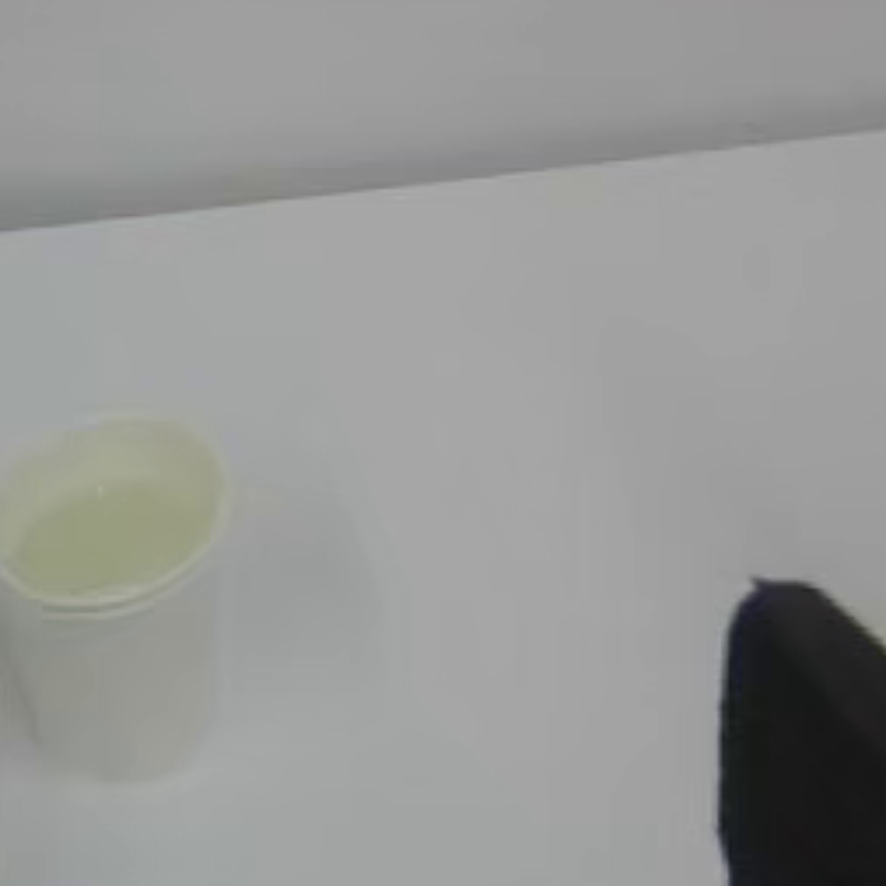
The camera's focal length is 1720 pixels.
**Question:** What is the length of the cup at [99, 527] at its widest or tallest, whichever is longer?
[A] 186 millimetres
[B] 716 millimetres
[C] 365 millimetres
[D] 95 millimetres
**Answer:** [D] 95 millimetres

**Question:** Ignore everything else; how wide is the cup at [99, 527]?
[A] 35 millimetres
[B] 24 millimetres
[C] 80 millimetres
[D] 53 millimetres
**Answer:** [D] 53 millimetres

**Question:** distance from camera to the cup at [99, 527]?
[A] 2510 millimetres
[B] 1422 millimetres
[C] 806 millimetres
[D] 456 millimetres
**Answer:** [D] 456 millimetres

